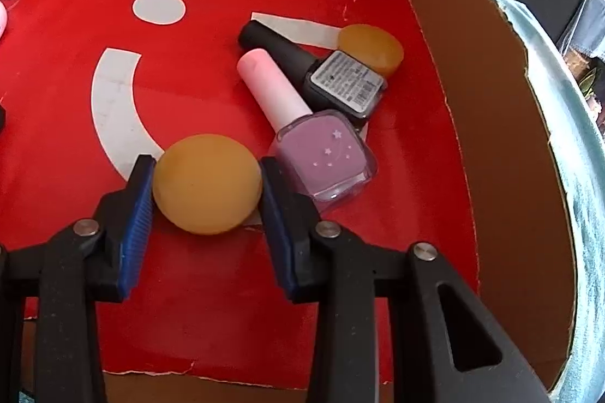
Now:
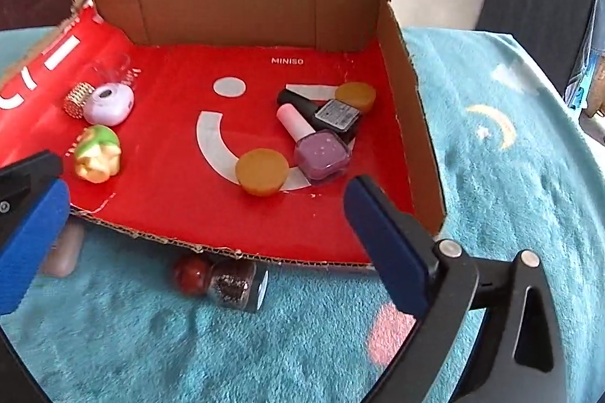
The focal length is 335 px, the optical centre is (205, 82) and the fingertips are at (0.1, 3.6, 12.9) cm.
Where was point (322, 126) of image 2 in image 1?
[323, 101]
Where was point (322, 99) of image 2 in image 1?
[315, 45]
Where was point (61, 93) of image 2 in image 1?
out of view
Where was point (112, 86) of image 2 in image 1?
out of view
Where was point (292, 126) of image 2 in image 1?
[268, 95]
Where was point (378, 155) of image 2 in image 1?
[413, 164]
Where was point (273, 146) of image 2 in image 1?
[226, 128]
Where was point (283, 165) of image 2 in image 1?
[250, 176]
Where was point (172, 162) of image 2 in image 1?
[43, 143]
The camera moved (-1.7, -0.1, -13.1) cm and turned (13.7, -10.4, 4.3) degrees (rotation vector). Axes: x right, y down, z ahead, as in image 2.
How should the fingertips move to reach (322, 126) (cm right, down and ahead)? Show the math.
Match in image 1: (323, 101)
Lens distortion: small
With the camera's turn undone = (323, 101) rotated by (-13.7, 10.4, -4.3) degrees = (409, 177)
Shift in x = 409 − 322 = 87 px
Pixels from centre = 409 − 205 = 204 px
Depth = (focal length × move right − pixels from centre × move ahead) / shift = (335 × (-1.7) − 204 × (-13.1)) / 87 = (-569.5 − (-2672.4)) / 87 = 2102.9 / 87 = 24.2 cm
Right of the camera ≈ 8.8 cm
Down from the camera ≈ 3.3 cm
Offset = (right, down, depth) − fingertips = (8.8, 3.3, 24.2) − (0.1, 3.6, 12.9) = (8.7, -0.3, 11.3) cm
Would the fingertips close on that exact spot? no
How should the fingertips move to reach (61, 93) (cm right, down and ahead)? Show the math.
Match in image 1: out of view, so can't triangulate
Depth by eye ≈ 33.8 cm
Right of the camera ≈ -15.5 cm
Down from the camera ≈ 1.2 cm
Offset = (right, down, depth) − fingertips = (-15.5, 1.2, 33.8) − (0.1, 3.6, 12.9) = (-15.6, -2.4, 20.9) cm
Would the fingertips close on that exact spot? no
